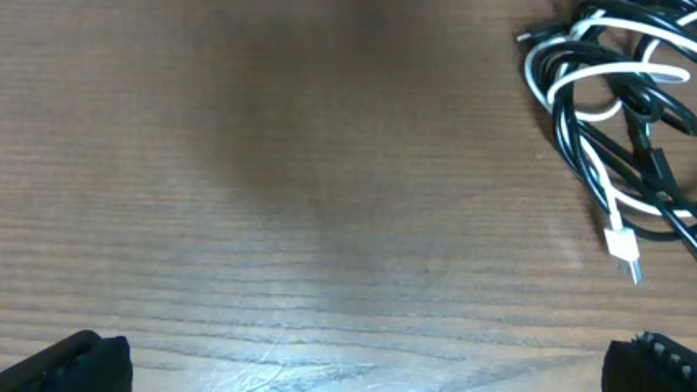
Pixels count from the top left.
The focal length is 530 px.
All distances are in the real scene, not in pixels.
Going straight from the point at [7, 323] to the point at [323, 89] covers 180 mm.
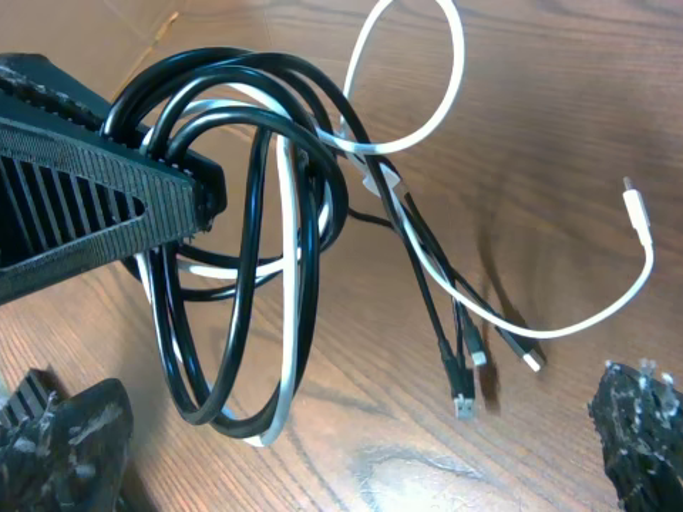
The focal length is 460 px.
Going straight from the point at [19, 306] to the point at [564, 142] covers 774 mm.
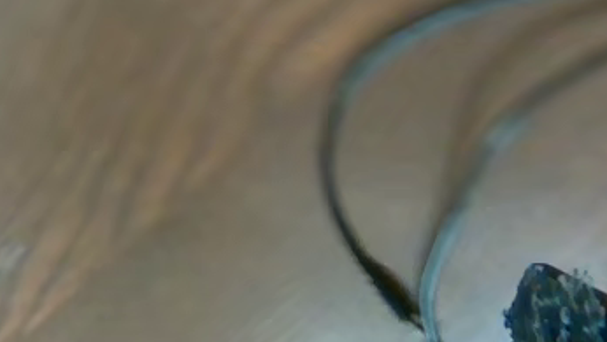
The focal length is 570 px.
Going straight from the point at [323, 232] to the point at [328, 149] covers 41 mm.
